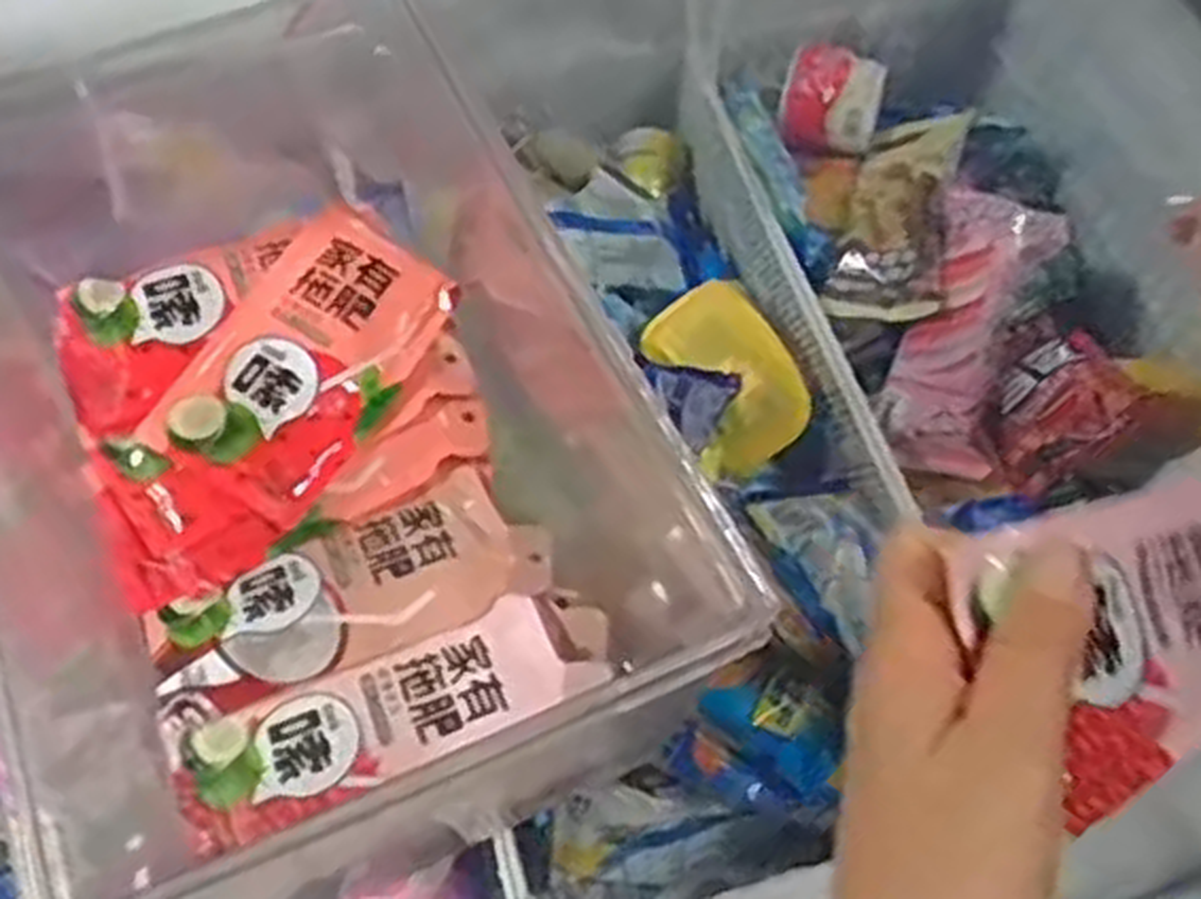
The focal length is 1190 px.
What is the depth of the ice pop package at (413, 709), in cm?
42.8
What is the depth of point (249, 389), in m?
0.48
